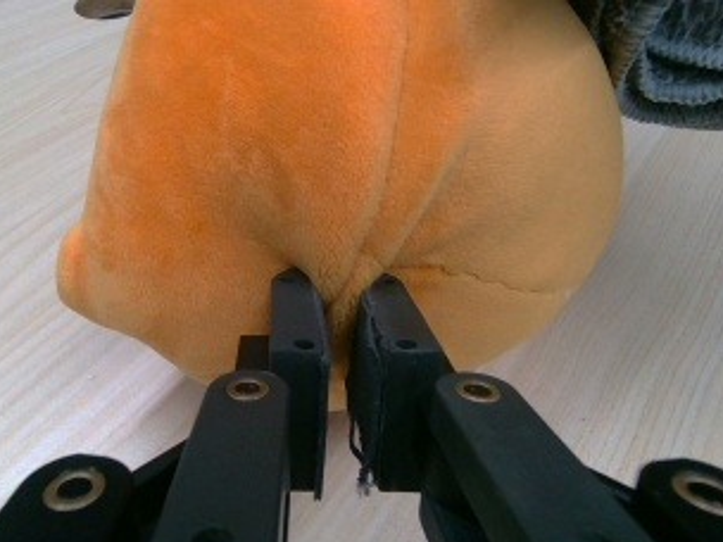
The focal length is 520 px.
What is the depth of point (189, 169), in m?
0.10
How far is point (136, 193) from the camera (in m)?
0.10
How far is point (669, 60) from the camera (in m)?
0.12
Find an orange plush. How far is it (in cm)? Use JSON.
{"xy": [343, 155], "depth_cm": 9.0}
